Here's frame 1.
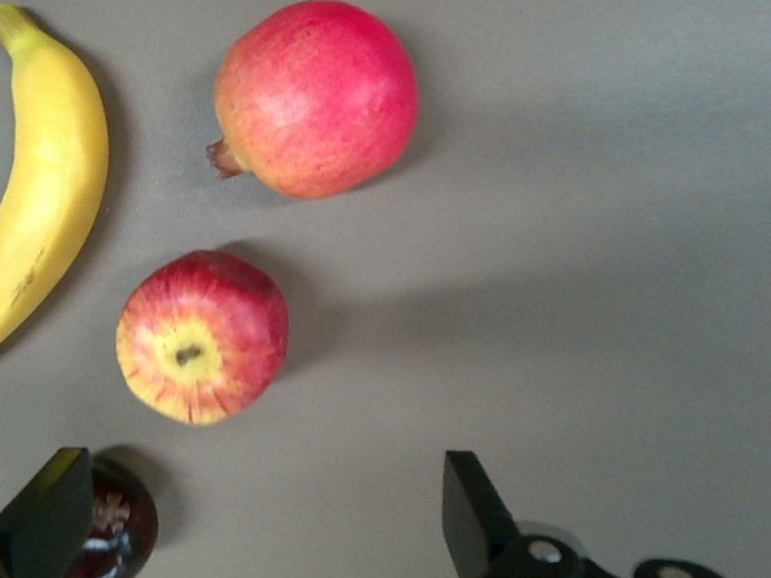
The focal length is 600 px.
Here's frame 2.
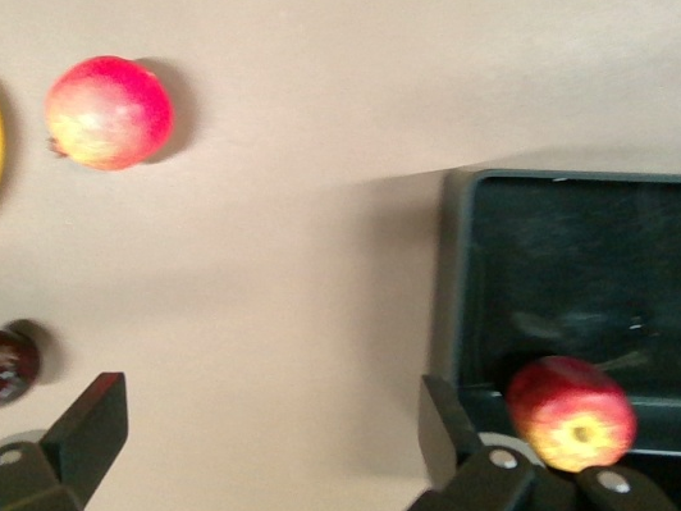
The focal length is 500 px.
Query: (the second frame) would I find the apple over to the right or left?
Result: right
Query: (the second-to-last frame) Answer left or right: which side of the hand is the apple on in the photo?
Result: left
